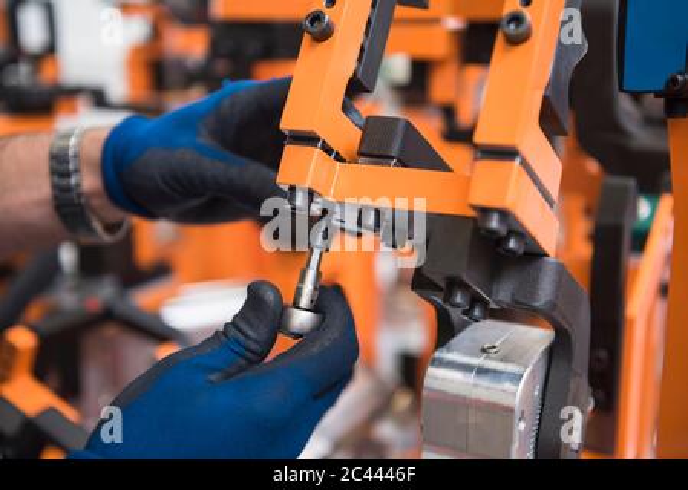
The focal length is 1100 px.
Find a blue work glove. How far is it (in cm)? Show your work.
Pixel: (238, 389)
Edges: (72, 457), (354, 337)
Size in the image = √((354 − 72)² + (457 − 337)²) = 306 px
True size ≈ 16.8 cm
Depth = focal length × true size / size in the image = 1100 × 16.8 / 306 = 60.4 cm
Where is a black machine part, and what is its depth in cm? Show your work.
Pixel: (512, 293)
Edges: (432, 216), (589, 406)
Size in the image = √((589 − 432)² + (406 − 216)²) = 246 px
True size ≈ 13.0 cm
Depth = focal length × true size / size in the image = 1100 × 13.0 / 246 = 58.1 cm
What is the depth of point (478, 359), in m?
0.599
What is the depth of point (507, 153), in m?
0.544
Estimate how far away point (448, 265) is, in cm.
56.9
